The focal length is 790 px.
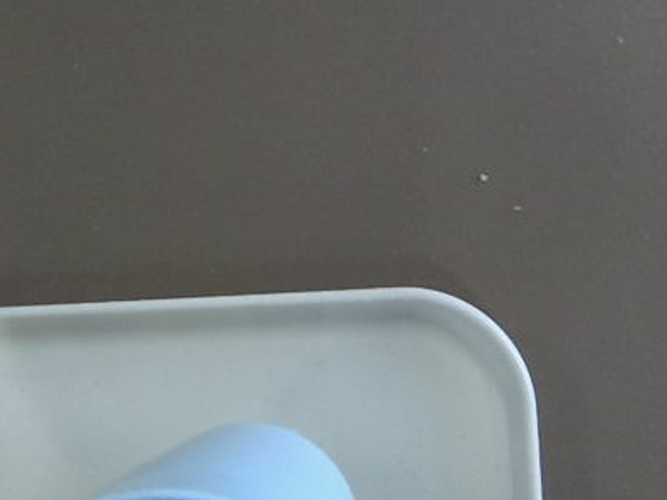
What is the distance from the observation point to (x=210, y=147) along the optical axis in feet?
0.770

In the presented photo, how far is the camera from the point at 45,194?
23.9 centimetres

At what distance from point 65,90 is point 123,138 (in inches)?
0.93

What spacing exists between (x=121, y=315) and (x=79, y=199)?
0.038 metres

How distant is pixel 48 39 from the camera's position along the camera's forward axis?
23.7 centimetres

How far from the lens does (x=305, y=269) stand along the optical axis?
233mm

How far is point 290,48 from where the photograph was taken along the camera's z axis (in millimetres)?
232

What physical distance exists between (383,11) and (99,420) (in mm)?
150

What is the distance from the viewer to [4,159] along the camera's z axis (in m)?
0.240

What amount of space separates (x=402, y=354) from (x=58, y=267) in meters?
0.108

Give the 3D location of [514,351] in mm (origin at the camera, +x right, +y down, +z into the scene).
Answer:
(50, 28, 220)

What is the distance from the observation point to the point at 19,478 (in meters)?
0.242

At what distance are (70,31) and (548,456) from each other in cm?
19.0

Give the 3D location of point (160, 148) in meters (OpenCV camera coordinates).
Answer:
(-0.052, -0.031, 0.236)

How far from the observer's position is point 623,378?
0.227 metres

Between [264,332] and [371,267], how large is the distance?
37mm

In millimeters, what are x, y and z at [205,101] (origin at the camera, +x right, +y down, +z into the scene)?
(-39, -45, 234)

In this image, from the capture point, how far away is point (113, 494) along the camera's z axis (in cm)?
20.0
